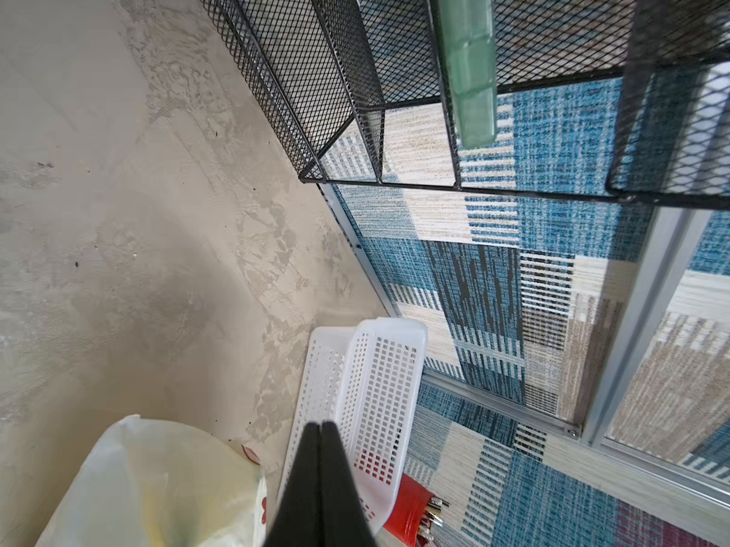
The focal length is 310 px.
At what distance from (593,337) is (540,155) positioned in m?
0.326

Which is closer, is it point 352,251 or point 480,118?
point 480,118

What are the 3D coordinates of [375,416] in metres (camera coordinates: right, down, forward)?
(0.017, 0.272, 0.637)

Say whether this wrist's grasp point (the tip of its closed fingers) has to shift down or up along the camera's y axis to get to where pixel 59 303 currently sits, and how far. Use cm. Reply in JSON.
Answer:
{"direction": "up", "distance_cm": 2.4}

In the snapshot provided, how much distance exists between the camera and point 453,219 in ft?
1.516

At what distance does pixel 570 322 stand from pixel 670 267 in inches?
8.18

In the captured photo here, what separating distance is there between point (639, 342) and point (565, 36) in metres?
0.353

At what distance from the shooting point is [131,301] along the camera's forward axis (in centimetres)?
26.6

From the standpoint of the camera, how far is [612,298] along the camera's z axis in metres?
0.447

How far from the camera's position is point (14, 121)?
185mm

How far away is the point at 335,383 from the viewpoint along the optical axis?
0.417 meters

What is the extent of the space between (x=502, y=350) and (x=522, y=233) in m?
0.344

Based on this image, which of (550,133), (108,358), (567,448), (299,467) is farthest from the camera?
(567,448)

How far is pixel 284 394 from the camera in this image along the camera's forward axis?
459mm

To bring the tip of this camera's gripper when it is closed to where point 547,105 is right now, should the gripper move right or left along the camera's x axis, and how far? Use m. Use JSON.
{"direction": "right", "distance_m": 0.176}

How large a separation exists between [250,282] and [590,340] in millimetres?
528

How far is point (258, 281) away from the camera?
0.391 metres

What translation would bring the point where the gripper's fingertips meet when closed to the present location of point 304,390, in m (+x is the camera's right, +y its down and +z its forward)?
(-0.084, 0.121, 0.373)

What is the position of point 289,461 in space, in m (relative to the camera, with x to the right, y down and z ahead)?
(-0.120, 0.272, 0.469)

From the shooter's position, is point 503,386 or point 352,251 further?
point 503,386

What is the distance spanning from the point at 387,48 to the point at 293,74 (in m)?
0.098

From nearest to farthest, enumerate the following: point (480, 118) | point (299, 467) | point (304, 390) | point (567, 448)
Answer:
point (299, 467), point (480, 118), point (304, 390), point (567, 448)

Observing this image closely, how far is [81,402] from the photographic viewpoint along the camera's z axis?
24.5 centimetres

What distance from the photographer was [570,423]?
79.6 centimetres

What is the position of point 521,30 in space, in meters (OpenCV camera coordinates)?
(0.121, -0.180, 0.255)

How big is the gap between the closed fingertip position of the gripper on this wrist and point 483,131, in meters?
0.152

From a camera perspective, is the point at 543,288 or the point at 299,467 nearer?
the point at 299,467
